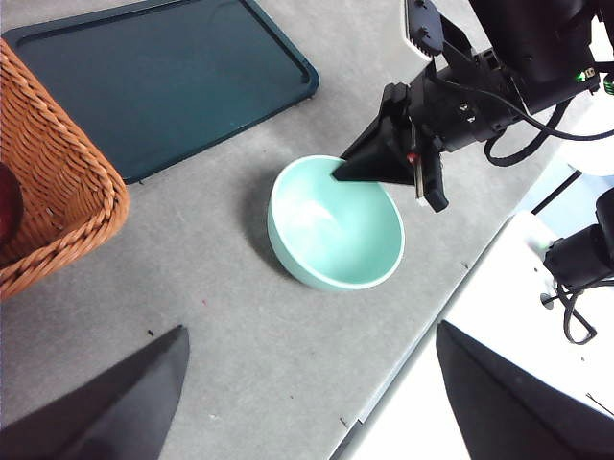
**If the left and right halves of the photo were swapped, would the part of the dark green tray near <163, 77> end up in the right half?**
yes

**Does a leftward nudge carry the dark green tray near <163, 77> toward the centre or away from the centre of the image?**
away from the centre

